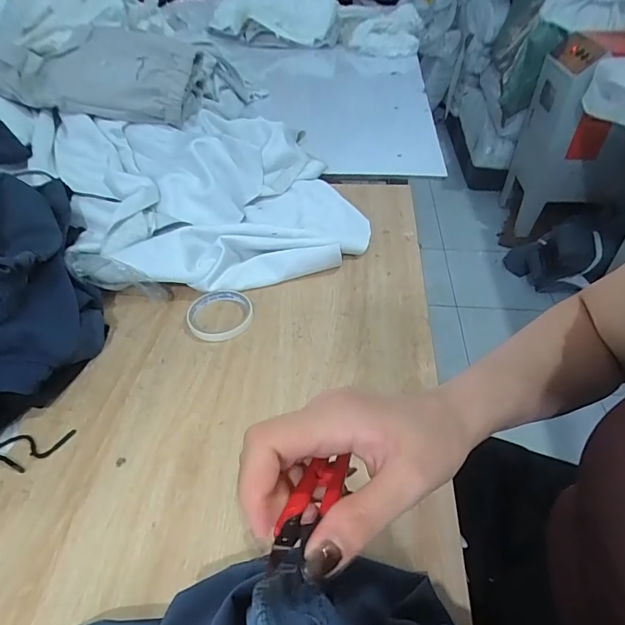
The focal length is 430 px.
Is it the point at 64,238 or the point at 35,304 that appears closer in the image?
the point at 35,304

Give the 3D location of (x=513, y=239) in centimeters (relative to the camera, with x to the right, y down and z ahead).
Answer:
(92.2, -33.3, 197.4)

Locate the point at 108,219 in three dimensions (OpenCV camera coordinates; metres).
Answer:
(-0.306, -0.139, 0.645)

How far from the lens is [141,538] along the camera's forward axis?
0.392 metres

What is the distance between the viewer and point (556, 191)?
69.94 inches

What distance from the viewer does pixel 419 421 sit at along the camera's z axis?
0.205 m

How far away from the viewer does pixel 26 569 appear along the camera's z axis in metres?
0.376

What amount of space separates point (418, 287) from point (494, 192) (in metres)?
1.899

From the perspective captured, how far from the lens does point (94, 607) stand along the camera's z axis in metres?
0.354

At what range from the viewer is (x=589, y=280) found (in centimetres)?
164.5

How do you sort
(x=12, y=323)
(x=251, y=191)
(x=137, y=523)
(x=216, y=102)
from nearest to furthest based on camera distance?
1. (x=137, y=523)
2. (x=12, y=323)
3. (x=251, y=191)
4. (x=216, y=102)

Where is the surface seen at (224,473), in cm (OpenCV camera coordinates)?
(-8.9, 16.3, 43.3)

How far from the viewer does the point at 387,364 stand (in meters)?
0.534

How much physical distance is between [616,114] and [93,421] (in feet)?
5.128

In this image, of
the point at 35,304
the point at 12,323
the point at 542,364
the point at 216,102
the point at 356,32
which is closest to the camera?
the point at 542,364

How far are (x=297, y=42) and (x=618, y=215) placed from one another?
1.301 meters

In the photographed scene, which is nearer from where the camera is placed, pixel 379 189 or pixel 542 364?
pixel 542 364

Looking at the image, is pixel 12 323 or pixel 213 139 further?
pixel 213 139

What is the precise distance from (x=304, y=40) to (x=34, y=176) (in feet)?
4.022

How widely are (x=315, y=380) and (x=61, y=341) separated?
0.294 meters

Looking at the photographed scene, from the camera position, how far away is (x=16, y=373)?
44.2cm

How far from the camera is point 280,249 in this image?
0.653 metres

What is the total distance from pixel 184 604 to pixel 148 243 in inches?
18.61
